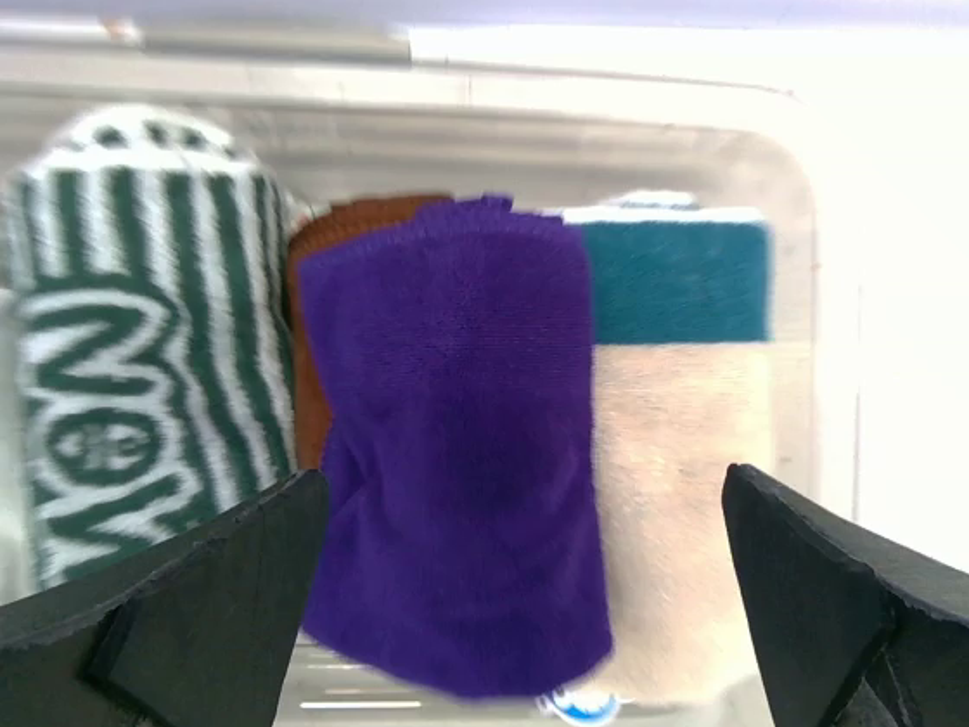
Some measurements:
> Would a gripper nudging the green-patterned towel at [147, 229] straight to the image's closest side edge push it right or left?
Left
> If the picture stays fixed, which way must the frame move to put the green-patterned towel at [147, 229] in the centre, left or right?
Left
